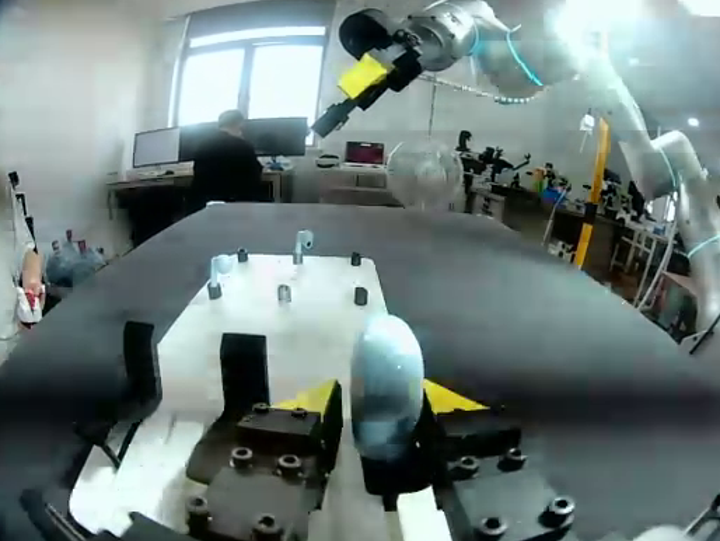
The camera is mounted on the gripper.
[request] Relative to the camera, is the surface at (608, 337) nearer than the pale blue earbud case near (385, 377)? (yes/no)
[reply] No
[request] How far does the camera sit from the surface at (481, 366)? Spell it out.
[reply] Seventeen centimetres
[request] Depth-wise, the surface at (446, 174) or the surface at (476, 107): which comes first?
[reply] The surface at (446, 174)
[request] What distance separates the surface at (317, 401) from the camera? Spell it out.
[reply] Ten centimetres
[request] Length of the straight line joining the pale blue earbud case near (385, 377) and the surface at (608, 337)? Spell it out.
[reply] Twenty-five centimetres
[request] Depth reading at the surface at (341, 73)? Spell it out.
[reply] Two hundred twenty-nine centimetres
